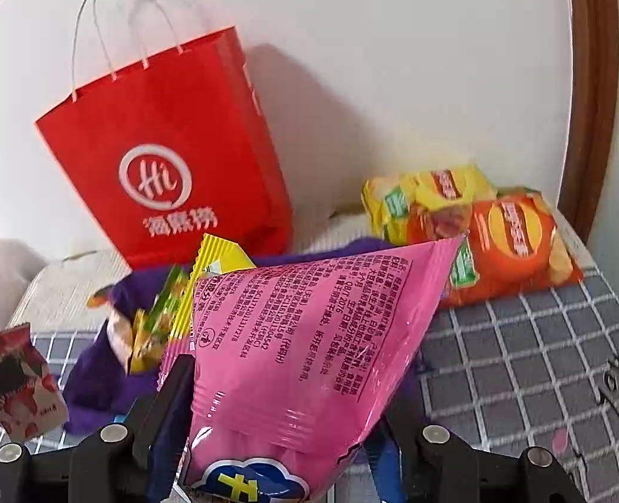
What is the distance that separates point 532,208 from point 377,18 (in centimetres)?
27.6

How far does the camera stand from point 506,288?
331mm

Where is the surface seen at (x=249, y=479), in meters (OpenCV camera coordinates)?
(-0.015, 0.062, 0.084)

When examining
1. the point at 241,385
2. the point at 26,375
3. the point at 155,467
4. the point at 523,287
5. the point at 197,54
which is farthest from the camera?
the point at 523,287

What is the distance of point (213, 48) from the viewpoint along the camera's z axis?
27.7cm

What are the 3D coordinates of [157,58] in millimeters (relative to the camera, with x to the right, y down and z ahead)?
(-174, -233, 364)

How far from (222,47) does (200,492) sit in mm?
334

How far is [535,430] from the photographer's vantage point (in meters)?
0.23

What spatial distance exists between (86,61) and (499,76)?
54.9 centimetres

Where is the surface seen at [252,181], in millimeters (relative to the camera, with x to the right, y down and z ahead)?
(-59, -73, 372)

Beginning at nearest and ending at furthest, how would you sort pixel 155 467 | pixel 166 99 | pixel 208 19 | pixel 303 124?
pixel 155 467, pixel 166 99, pixel 208 19, pixel 303 124

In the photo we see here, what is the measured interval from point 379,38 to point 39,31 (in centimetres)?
44.9

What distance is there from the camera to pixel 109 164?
345 millimetres

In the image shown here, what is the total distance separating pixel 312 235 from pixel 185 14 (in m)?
0.33

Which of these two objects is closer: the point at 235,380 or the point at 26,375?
the point at 235,380

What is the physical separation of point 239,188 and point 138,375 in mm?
230

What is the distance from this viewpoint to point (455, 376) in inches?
11.52

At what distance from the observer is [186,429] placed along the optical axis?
90 millimetres

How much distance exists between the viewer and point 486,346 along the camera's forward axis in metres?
0.31

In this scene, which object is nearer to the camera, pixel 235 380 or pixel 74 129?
pixel 235 380

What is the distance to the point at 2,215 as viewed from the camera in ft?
1.68

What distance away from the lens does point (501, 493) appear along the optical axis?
0.06 m

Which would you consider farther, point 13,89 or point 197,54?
point 13,89
